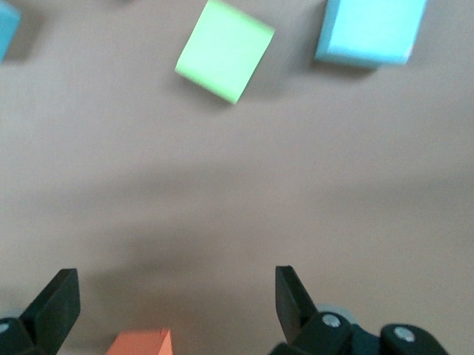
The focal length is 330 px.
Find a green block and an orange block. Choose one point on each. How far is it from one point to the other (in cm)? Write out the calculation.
Green block: at (227, 44), depth ≈ 27.4 cm
Orange block: at (134, 342), depth ≈ 38.0 cm
Gap in the image plane ≈ 32.3 cm
Depth gap = 38.0 - 27.4 = 10.6 cm
Distance = sqrt(gap in the image plane^2 + depth gap^2) = sqrt(32.3^2 + 10.6^2) = 34.0 cm
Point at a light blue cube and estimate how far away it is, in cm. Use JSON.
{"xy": [375, 8], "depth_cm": 25.5}
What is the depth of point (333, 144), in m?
0.332
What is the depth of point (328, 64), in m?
0.320
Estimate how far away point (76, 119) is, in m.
0.367
